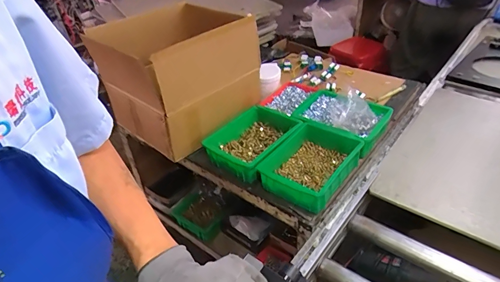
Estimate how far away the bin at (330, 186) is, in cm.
89.5
